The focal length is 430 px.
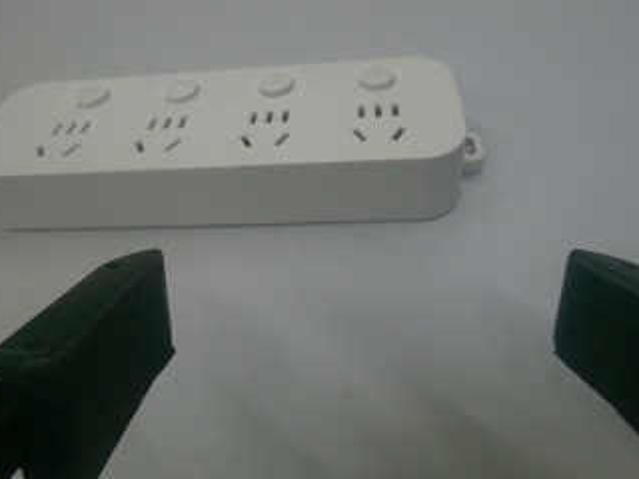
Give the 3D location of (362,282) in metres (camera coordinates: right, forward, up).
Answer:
(0.015, 0.154, -0.015)

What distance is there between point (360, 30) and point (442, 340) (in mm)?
214

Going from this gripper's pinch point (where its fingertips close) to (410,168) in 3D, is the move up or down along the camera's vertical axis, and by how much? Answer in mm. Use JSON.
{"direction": "up", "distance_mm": 33}

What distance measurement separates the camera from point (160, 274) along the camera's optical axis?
86mm

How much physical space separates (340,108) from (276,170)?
1.49 inches

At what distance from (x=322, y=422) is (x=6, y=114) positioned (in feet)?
0.615

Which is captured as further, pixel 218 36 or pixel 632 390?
pixel 218 36

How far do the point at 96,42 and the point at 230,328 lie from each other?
10.04 inches

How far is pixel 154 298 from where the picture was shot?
0.272 ft

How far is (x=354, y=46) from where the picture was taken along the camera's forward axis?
262 mm

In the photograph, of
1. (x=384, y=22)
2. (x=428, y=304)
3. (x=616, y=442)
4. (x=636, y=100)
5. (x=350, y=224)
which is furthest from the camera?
(x=384, y=22)

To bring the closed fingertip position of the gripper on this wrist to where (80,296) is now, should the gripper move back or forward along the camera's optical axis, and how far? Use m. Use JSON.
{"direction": "back", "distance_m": 0.041}

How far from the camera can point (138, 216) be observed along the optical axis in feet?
0.568

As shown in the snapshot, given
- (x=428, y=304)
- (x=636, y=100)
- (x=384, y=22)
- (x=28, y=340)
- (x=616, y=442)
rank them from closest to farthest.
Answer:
(x=28, y=340), (x=616, y=442), (x=428, y=304), (x=636, y=100), (x=384, y=22)

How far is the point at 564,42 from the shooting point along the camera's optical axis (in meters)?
0.247

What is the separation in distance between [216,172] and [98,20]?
25.2 centimetres

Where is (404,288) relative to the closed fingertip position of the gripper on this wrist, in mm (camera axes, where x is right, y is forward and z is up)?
(22, 39, -8)

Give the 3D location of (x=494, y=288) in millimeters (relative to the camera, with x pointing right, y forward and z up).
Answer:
(59, 148, -17)

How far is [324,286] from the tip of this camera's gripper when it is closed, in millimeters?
43

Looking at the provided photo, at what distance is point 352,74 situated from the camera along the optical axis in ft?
0.600

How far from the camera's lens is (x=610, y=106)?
0.206 m

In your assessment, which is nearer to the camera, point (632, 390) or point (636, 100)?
point (632, 390)

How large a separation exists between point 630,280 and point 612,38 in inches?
9.21

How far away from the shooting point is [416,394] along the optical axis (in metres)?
0.127

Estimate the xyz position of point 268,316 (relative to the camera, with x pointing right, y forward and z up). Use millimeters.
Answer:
(-18, 149, -26)

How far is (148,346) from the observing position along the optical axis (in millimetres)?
80

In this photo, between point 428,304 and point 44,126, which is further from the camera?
point 44,126
